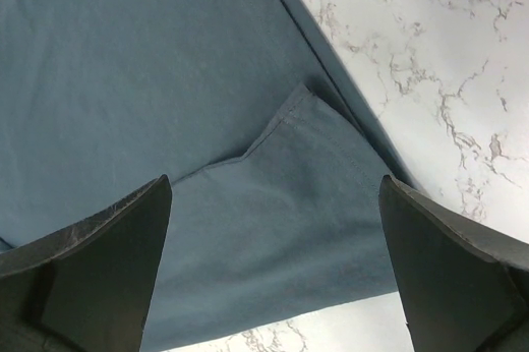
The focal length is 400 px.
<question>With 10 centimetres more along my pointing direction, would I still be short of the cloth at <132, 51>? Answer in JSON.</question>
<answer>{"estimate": true}</answer>
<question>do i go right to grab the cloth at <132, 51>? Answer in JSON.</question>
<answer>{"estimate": false}</answer>
